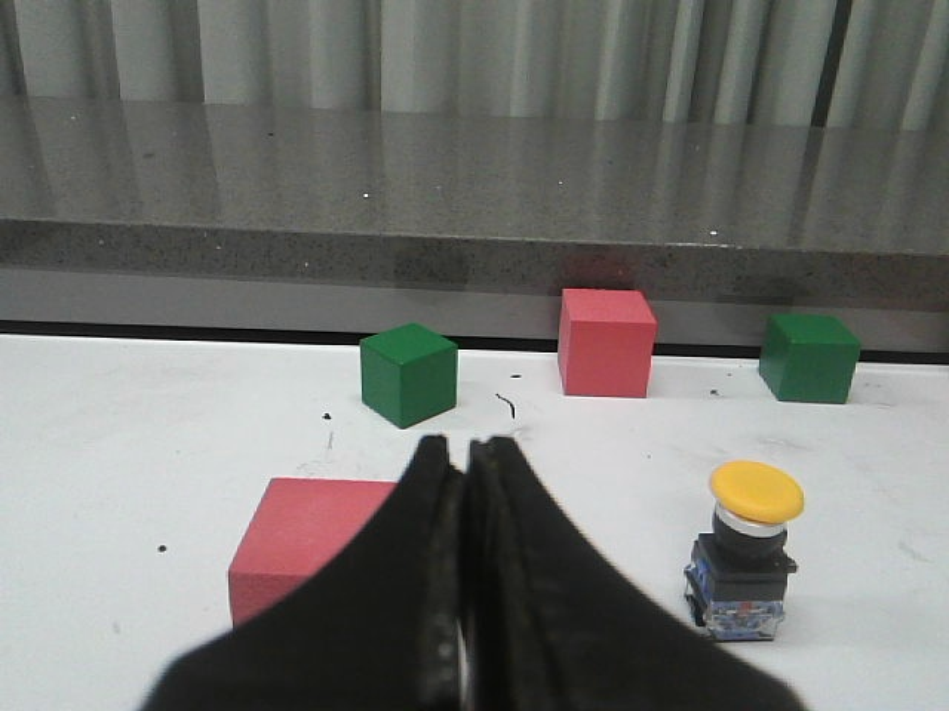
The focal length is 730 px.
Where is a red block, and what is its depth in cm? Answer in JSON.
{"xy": [608, 326], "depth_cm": 50.4}
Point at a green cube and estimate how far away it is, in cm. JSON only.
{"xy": [407, 362], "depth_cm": 46.5}
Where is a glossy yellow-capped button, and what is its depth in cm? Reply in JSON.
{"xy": [762, 495], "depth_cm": 30.6}
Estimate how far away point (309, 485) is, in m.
0.32
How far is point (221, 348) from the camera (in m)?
0.58
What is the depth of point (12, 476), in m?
0.42
